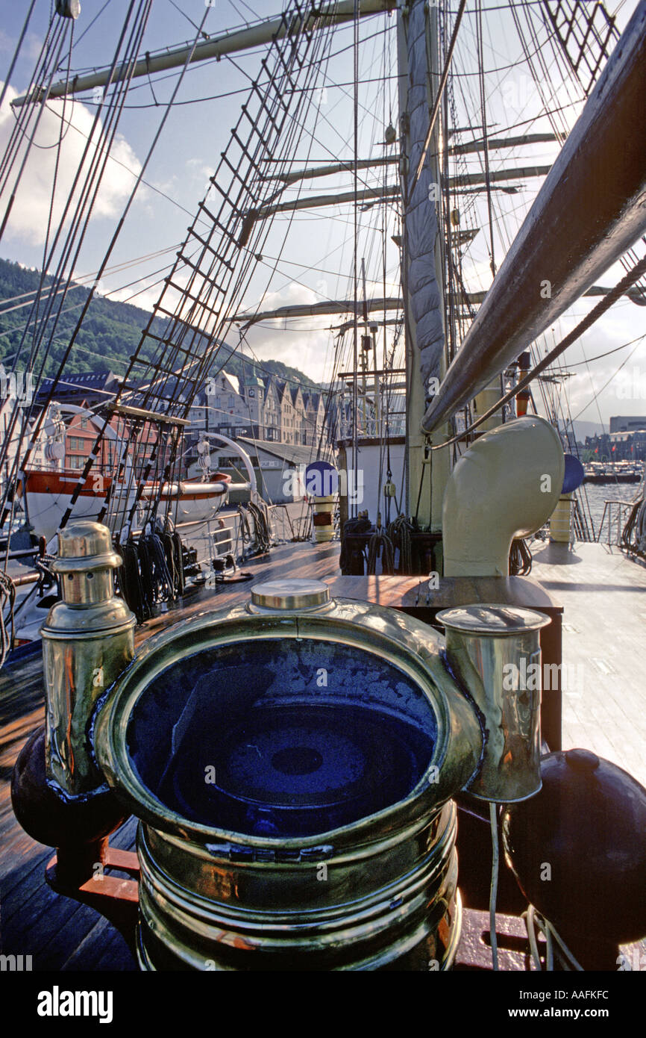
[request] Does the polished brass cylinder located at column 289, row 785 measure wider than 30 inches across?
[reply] no
